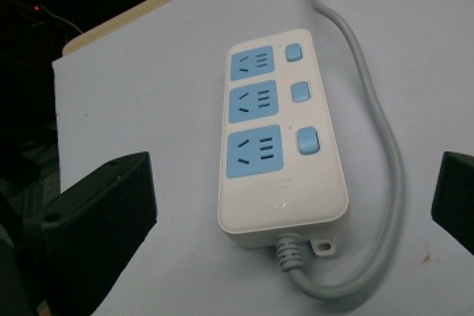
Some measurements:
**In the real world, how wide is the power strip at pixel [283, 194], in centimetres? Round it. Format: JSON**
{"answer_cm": 7}

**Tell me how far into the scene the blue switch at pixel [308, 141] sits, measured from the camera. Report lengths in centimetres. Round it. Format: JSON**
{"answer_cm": 16}

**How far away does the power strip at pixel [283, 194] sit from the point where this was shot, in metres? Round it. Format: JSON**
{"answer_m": 0.15}

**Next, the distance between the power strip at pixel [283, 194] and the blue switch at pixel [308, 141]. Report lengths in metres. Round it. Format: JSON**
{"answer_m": 0.03}

